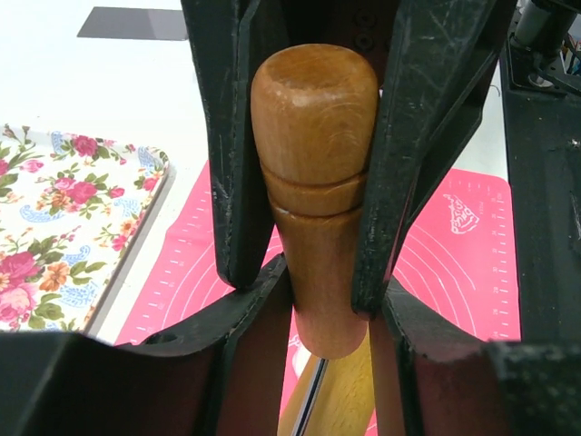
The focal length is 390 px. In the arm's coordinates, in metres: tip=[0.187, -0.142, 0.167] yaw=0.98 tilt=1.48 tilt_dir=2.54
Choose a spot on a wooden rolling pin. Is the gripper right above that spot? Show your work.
Wooden rolling pin: at (314, 86)
Where the gripper would land: (318, 371)
Offset right in the image: about -0.007 m
Offset up in the image: about -0.004 m
Image right, in the arm's axes = (cos(yaw), sin(yaw)) = (cos(0.98), sin(0.98)) = (0.557, 0.830)
Image up, in the arm's axes = (-sin(yaw), cos(yaw)) = (-0.830, 0.557)
Move = offset right * image right + offset up * image up = -0.007 * (0.557, 0.830) + (-0.004) * (-0.830, 0.557) = (-0.001, -0.008) m
Target = tip + move = (0.187, -0.142) + (-0.001, -0.008) = (0.186, -0.150) m
Length of the move = sqrt((-0.001)^2 + (-0.008)^2) = 0.008 m
Lined up (within 0.02 m)? 0.008 < 0.02, so yes
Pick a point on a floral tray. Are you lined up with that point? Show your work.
Floral tray: at (60, 188)
Where the gripper would land: (318, 371)
Offset right in the image: about -0.244 m
Offset up in the image: about 0.153 m
Image right, in the arm's axes = (cos(yaw), sin(yaw)) = (cos(0.98), sin(0.98)) = (0.557, 0.830)
Image up, in the arm's axes = (-sin(yaw), cos(yaw)) = (-0.830, 0.557)
Move = offset right * image right + offset up * image up = -0.244 * (0.557, 0.830) + 0.153 * (-0.830, 0.557) = (-0.263, -0.117) m
Target = tip + move = (0.187, -0.142) + (-0.263, -0.117) = (-0.076, -0.259) m
Length of the move = sqrt((-0.263)^2 + (-0.117)^2) = 0.288 m
Lined up (within 0.02 m)? 0.288 >= 0.02, so no
